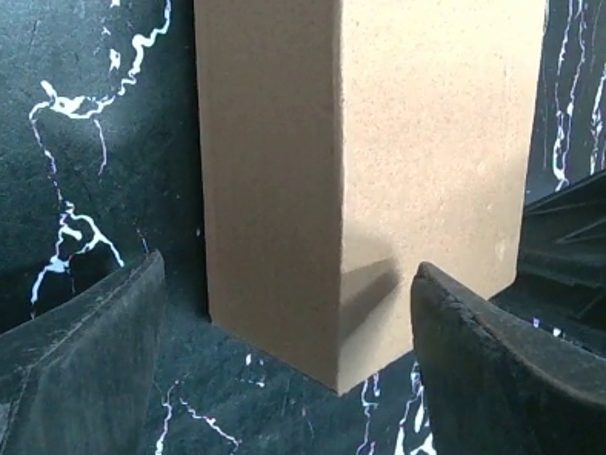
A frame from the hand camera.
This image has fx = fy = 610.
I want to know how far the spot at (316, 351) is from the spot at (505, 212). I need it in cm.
I'd say 8.1 centimetres.
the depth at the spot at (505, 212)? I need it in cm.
Its depth is about 19.2 centimetres.
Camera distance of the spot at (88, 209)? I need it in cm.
Close to 14.7 centimetres.
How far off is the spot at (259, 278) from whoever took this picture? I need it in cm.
Estimated at 15.9 centimetres.
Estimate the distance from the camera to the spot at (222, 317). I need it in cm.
Roughly 17.6 centimetres.
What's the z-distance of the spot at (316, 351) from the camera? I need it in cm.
Maybe 15.0 centimetres.
